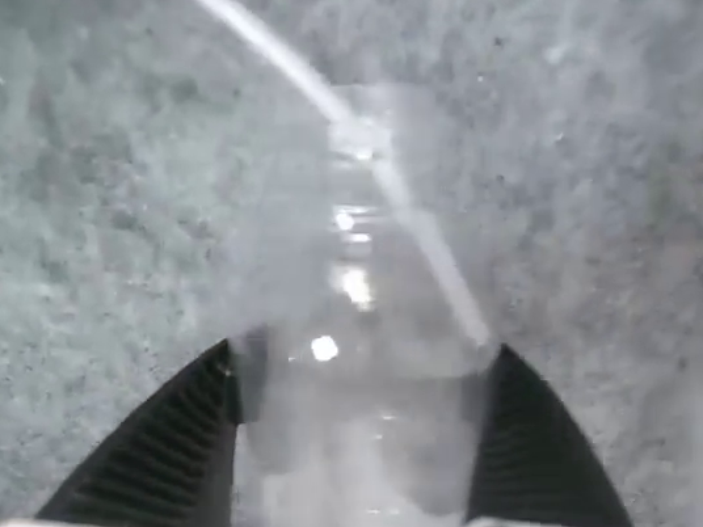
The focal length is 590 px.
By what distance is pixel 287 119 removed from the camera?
0.106 metres

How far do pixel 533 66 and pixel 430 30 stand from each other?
0.019 m

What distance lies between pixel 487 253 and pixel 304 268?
3.7 centimetres

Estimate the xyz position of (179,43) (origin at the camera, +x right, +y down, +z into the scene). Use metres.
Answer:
(-0.029, -0.037, 0.100)

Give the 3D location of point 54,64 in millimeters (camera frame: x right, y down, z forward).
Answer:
(-52, -35, 102)

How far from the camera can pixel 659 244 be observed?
0.117m

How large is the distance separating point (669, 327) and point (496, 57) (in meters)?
0.069

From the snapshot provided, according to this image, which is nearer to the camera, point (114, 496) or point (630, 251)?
point (114, 496)

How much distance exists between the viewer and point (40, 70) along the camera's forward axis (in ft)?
0.336

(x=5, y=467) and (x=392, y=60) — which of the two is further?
(x=5, y=467)

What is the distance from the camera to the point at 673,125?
106 millimetres

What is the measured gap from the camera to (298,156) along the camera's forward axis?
0.359 feet

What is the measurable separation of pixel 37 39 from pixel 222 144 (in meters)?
0.035

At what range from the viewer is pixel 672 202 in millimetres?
113

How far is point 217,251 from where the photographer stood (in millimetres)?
119

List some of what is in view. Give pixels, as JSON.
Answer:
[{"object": "clear bottle", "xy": [357, 320]}]

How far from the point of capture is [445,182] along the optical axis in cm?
11.2
